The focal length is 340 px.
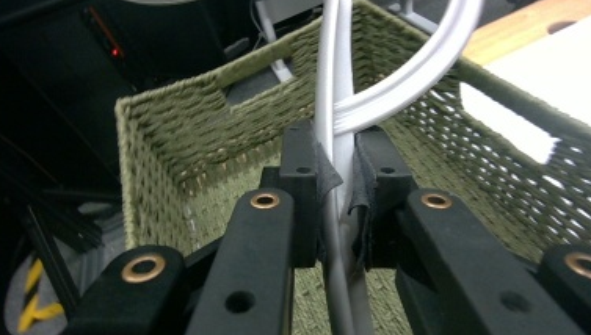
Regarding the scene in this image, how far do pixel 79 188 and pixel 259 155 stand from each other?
1.231 metres

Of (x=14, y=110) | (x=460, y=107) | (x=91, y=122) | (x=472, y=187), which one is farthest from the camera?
(x=91, y=122)

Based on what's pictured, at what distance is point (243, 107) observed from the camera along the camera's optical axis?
0.365 meters

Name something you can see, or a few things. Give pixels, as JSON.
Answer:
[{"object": "hanger", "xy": [333, 77]}]

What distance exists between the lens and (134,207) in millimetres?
239

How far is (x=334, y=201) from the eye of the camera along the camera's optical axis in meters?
0.093

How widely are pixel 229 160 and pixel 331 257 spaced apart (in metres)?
0.314

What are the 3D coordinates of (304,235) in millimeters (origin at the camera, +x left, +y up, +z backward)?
(-2, -17, -86)

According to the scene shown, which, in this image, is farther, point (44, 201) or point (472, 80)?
point (44, 201)

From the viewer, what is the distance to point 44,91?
3.842ft

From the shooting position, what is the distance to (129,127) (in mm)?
307

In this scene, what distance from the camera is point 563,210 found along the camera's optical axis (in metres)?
0.213

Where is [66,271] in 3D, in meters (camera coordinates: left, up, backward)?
(0.770, -0.351, -1.168)

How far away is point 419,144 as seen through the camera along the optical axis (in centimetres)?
34.3

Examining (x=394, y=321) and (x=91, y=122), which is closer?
(x=394, y=321)

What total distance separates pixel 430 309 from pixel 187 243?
28.1cm

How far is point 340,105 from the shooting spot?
0.331 feet

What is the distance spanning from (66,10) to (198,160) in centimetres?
75.4
